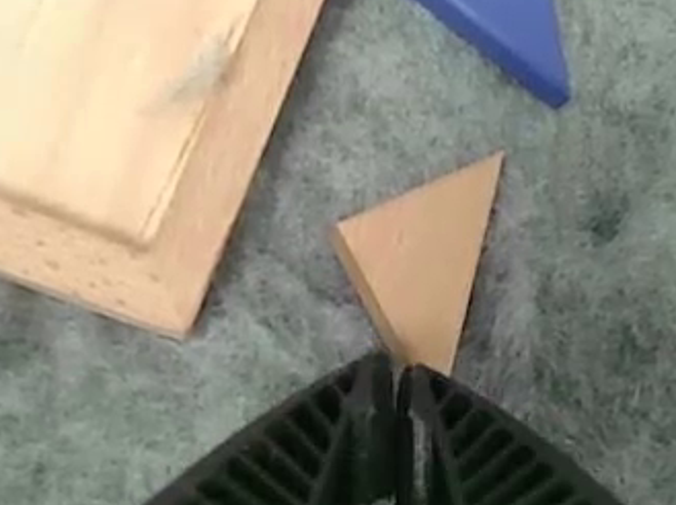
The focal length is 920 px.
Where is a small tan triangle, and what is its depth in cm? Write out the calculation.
Position in the image: (411, 251)
Edge pixels: (336, 229), (478, 264)
Size in the image = √((478 - 336)² + (264 - 229)²) = 146 px
Actual size ≈ 2.5 cm
Distance from the camera = focal length × actual size / size in the image = 920 × 2.5 / 146 = 15.8 cm
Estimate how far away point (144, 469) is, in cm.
14.0
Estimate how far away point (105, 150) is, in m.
0.14
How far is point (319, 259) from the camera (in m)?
0.16
